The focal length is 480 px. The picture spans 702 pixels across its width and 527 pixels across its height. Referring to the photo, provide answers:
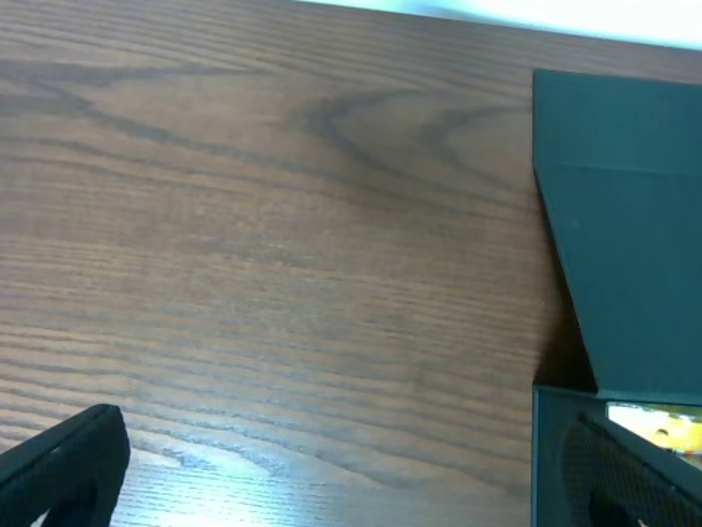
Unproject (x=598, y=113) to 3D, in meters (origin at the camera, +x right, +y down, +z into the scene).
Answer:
(0.194, -0.118, 0.374)

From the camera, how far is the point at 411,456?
324 millimetres

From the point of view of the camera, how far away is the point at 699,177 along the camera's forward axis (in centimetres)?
36.9

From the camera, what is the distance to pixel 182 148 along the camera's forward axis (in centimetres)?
34.8

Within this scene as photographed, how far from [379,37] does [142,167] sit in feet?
0.68

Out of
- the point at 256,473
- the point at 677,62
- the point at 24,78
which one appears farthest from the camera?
the point at 677,62

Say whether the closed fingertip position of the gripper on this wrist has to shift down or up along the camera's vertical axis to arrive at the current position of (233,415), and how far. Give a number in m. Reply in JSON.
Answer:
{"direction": "down", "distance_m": 0.069}

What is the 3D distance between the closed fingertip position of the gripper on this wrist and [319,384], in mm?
238

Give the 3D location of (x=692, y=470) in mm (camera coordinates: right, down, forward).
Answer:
(50, 30, 69)

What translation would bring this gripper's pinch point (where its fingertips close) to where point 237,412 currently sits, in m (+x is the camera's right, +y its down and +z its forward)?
(-0.074, 0.067, 0.226)

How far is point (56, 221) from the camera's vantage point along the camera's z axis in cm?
33.4

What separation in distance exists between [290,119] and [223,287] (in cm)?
13.5

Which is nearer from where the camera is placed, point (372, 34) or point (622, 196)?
point (622, 196)

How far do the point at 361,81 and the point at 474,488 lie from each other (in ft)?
1.00

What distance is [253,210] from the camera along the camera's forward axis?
0.34m

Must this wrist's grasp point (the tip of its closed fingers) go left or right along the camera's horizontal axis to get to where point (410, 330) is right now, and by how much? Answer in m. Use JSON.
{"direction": "right", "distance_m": 0.044}

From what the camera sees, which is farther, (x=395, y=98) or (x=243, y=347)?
(x=395, y=98)

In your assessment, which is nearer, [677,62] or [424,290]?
[424,290]

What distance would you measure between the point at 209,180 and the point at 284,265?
84 mm

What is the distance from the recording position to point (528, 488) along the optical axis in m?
0.33

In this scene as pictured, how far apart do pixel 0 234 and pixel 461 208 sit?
1.090ft

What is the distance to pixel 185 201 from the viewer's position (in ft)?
1.12

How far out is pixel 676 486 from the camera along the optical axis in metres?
0.07

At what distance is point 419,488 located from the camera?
0.32 m

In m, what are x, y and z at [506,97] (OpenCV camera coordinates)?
(0.121, -0.130, 0.372)

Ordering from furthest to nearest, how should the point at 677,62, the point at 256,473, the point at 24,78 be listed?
the point at 677,62 → the point at 24,78 → the point at 256,473

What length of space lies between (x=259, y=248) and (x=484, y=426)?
0.20m
